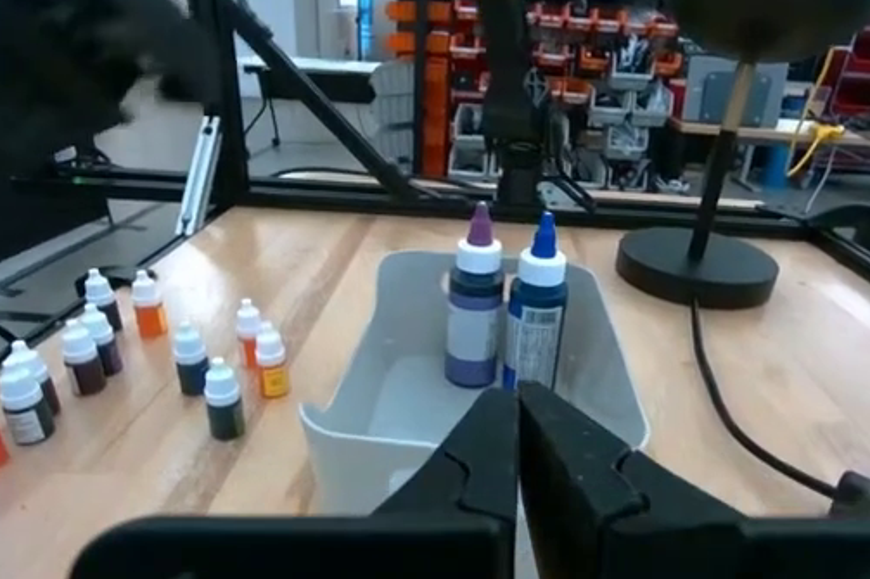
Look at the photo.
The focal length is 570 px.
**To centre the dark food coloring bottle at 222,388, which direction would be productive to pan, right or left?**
left

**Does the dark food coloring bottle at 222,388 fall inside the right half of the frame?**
no

